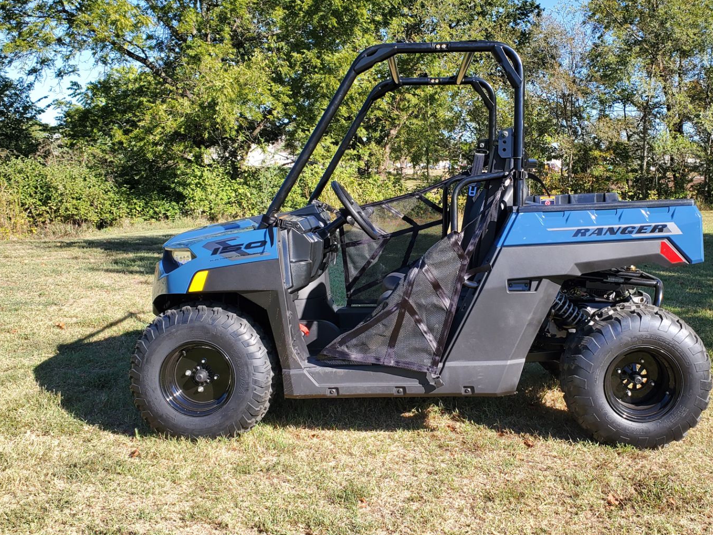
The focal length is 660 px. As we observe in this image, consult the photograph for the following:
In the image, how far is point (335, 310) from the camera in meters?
4.17

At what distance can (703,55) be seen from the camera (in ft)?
55.9

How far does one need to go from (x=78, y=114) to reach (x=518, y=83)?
59.1 ft

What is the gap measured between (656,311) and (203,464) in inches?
93.9

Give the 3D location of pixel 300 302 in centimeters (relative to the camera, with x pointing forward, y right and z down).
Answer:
(382, -31, 20)

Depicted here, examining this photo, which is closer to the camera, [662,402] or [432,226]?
[662,402]

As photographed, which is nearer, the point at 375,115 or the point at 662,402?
the point at 662,402

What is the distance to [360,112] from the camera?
12.0ft

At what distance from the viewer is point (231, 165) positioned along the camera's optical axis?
1939cm

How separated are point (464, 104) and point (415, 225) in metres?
15.5

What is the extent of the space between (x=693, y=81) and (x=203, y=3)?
13.7 meters

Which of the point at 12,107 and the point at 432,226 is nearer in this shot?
the point at 432,226

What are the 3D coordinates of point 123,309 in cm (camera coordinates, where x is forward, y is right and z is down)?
(678, -231, 41)

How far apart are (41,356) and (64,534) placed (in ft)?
9.03

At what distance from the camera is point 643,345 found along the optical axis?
3.26 m

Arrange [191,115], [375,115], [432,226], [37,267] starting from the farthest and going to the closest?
[375,115] > [191,115] > [37,267] > [432,226]

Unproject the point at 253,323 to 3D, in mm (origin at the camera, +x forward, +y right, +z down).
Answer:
(3714, -563, 307)

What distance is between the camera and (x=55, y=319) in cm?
647

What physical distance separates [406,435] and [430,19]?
19.5 metres

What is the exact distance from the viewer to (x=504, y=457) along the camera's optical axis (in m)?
3.34

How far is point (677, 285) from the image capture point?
7091 millimetres

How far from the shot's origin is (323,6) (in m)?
17.5

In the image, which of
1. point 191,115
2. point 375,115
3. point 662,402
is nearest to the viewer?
point 662,402
